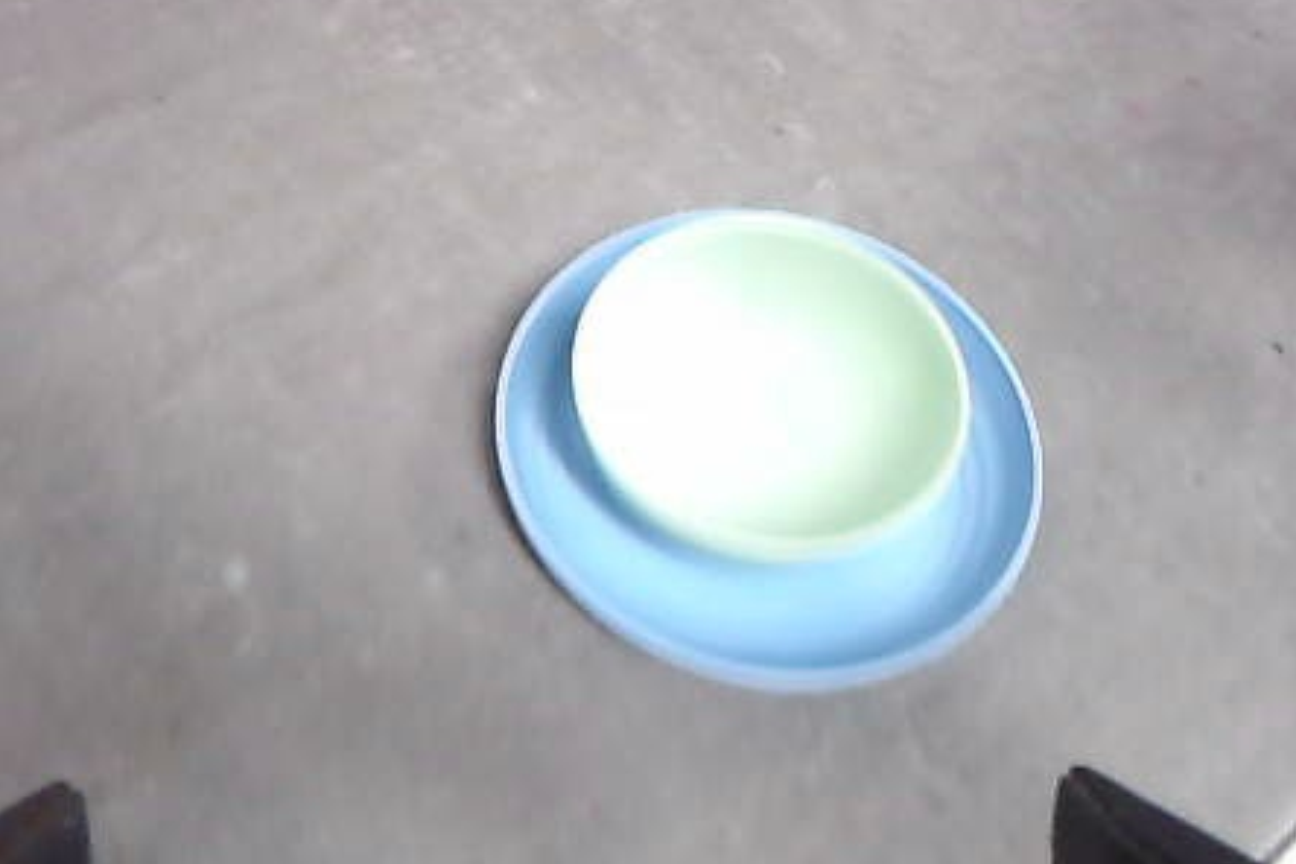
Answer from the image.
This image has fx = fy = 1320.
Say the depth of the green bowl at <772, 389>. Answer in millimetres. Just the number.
513
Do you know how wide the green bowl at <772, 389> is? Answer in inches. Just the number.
5.4
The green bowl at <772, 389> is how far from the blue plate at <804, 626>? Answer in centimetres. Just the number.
10.0
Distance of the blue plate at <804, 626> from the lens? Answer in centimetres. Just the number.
46.3
